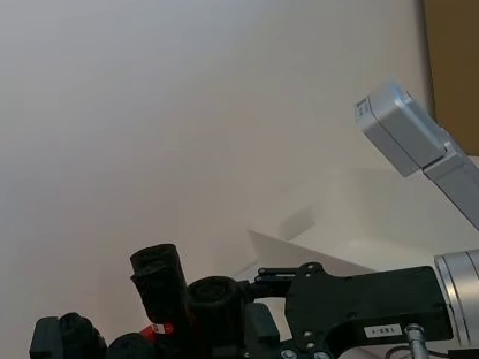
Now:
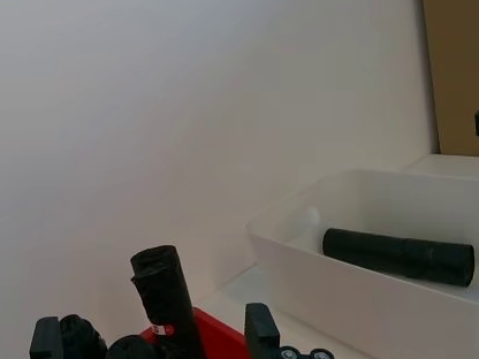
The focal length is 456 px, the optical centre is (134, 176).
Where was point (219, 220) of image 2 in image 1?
[220, 218]
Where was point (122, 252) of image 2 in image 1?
[122, 250]
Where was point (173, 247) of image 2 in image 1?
[173, 246]
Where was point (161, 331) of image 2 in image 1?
[161, 330]
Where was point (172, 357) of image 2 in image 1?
[172, 355]
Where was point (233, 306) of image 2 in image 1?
hidden
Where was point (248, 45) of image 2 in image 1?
[249, 42]
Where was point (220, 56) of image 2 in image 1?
[221, 54]
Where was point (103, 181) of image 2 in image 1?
[103, 178]
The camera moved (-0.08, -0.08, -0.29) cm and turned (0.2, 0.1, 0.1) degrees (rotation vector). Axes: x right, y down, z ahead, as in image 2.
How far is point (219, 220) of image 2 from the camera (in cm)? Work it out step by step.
In image 1: (220, 218)
Lens distortion: small
Without the rotation = (220, 218) rotated by (-0.2, -0.1, -0.1) degrees = (219, 219)
Disparity in y = 219 − 220 = -1 px, too small to triangulate
Estimated depth ≈ 63.0 cm
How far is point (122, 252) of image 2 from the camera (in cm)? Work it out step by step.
In image 1: (122, 250)
Lens distortion: small
Without the rotation = (122, 250) rotated by (-0.2, -0.1, -0.1) degrees = (121, 252)
Disparity in x = 121 − 122 = -1 px, too small to triangulate
Estimated depth ≈ 56.8 cm
